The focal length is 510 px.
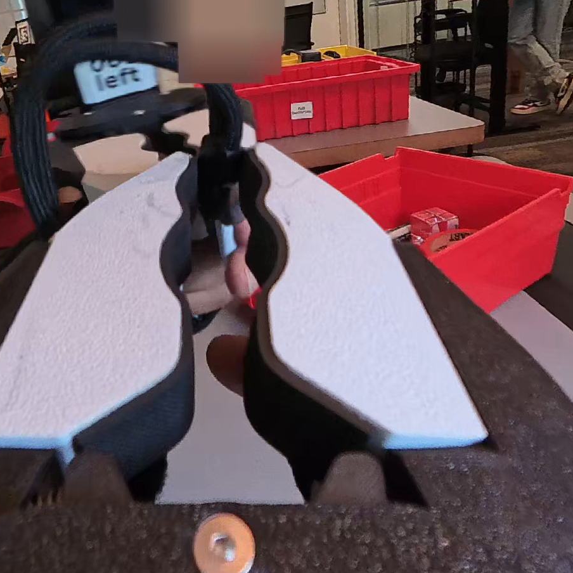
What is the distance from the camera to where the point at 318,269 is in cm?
9.1

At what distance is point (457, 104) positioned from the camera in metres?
3.807

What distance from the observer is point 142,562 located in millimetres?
53

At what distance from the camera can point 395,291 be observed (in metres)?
0.088

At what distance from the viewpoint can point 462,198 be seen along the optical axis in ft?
2.011

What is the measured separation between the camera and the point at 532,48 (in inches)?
136.86

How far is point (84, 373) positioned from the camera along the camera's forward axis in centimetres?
7.1

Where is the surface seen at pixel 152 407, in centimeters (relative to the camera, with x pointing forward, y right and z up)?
(7.1, -1.9, -1.5)

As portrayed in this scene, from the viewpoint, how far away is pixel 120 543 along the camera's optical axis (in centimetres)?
5.4

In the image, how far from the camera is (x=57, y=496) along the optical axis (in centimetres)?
6.5

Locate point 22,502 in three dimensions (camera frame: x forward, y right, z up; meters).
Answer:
(0.059, -0.030, -0.023)

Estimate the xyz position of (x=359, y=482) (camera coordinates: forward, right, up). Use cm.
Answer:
(6.5, 0.8, -2.1)
